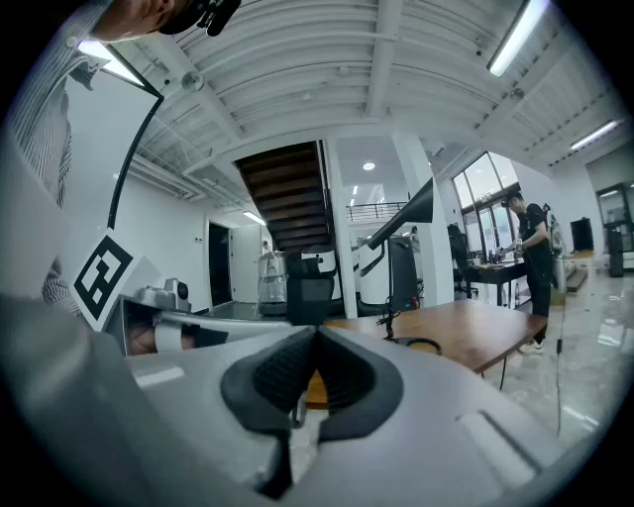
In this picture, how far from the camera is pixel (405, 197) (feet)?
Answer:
21.6 feet
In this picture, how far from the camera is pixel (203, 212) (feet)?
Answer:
9.0 feet
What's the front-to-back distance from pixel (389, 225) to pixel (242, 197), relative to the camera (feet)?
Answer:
8.2 feet
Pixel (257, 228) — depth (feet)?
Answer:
12.0 feet
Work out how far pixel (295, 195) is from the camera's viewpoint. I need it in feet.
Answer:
8.4 feet
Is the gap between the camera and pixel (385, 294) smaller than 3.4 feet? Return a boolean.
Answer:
False
